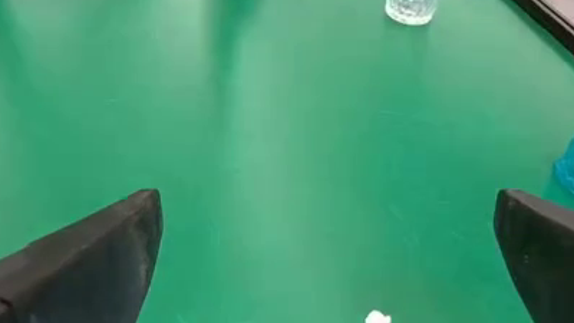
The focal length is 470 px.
**Question:** which one closer to camera, the spot at pixel <567, 65> or the spot at pixel <108, 112>?
**Answer:** spot at pixel <108, 112>

**Question:** which one closer to camera, the spot at pixel <193, 81> or the spot at pixel <425, 198>?
**Answer:** spot at pixel <425, 198>

**Question:** which one closer to camera, the spot at pixel <88, 61> or the spot at pixel <210, 206>?
**Answer:** spot at pixel <210, 206>

**Question:** Where along the depth axis is the spot at pixel <174, 33>, counting from the camera? (Unit: inches)
**Answer:** 21.2

